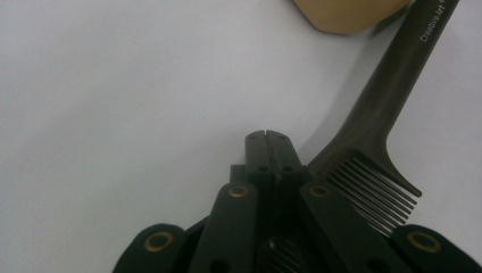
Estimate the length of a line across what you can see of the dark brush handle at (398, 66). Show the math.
Real size ≈ 1.9 cm
Endpoints: (382, 58), (417, 76)
Size in the image = √((417 − 382)² + (76 − 58)²) = 39 px
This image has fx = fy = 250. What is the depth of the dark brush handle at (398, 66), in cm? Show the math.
Depth = focal length × real size / size in the image = 250 × 1.9 / 39 = 12.2 cm
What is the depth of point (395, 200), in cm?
9.0
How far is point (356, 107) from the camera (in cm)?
12.0
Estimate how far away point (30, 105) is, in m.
0.109
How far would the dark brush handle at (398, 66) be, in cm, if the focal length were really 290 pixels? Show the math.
Depth = focal length × real size / size in the image = 290 × 1.9 / 39 = 14.1 cm
